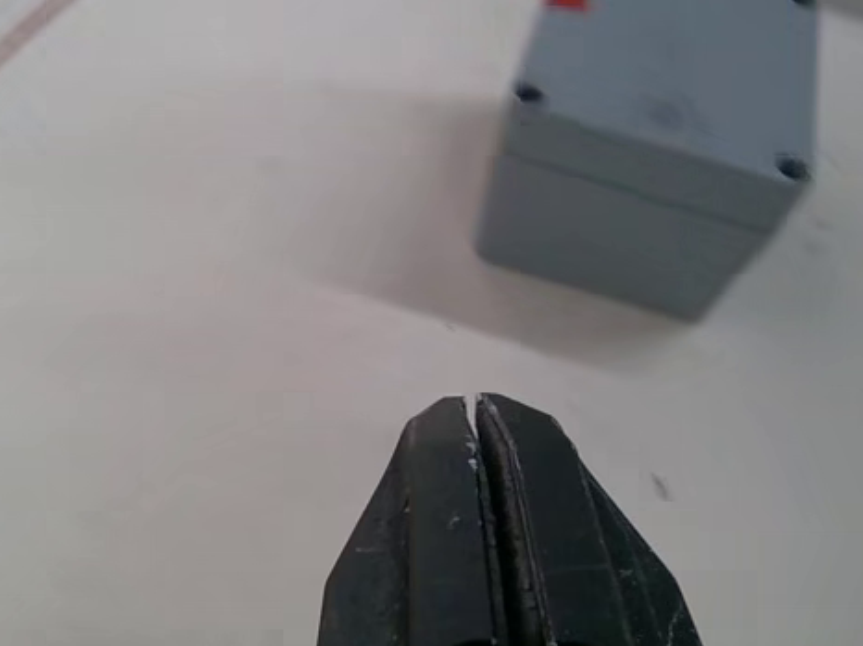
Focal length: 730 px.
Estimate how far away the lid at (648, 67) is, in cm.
17.7
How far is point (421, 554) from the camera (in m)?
0.065
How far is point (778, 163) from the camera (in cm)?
16.5
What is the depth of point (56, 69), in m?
0.248
